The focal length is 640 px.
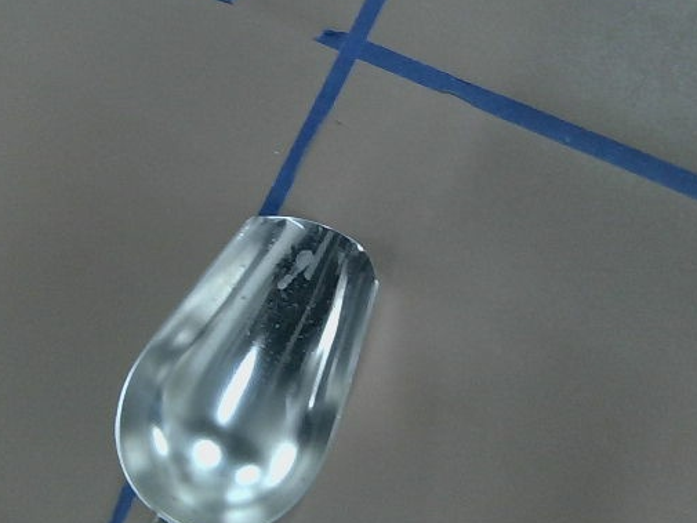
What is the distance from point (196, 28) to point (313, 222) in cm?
12.9

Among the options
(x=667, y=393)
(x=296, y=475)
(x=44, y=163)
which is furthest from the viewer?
(x=44, y=163)

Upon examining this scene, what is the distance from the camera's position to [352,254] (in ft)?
1.012

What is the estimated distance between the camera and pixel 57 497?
33.9 centimetres

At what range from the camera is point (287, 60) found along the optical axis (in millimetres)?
331

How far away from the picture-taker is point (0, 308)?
357 mm

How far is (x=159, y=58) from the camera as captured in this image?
1.140 ft

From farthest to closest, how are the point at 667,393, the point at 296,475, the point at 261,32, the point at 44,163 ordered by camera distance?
the point at 44,163 > the point at 261,32 > the point at 296,475 > the point at 667,393

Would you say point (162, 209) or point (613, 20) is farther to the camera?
point (162, 209)

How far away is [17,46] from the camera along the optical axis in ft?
1.208

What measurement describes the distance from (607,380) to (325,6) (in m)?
0.227

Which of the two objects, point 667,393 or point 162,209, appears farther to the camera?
point 162,209

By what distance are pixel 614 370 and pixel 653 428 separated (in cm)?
2.9

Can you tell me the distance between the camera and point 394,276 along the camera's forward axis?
310 millimetres

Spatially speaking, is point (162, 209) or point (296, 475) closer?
point (296, 475)

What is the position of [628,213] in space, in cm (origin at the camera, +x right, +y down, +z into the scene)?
(12.5, -2.1, 29.1)

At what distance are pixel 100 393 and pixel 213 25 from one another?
208mm

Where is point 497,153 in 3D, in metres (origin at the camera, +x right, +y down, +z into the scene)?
(0.070, -0.051, 0.305)

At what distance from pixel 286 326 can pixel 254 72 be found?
13.6cm

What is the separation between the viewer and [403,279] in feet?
1.015

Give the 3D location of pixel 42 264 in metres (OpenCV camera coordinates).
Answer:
(-0.173, 0.002, 0.353)

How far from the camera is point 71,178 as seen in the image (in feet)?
1.160

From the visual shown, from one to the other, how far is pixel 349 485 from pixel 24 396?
0.623 feet
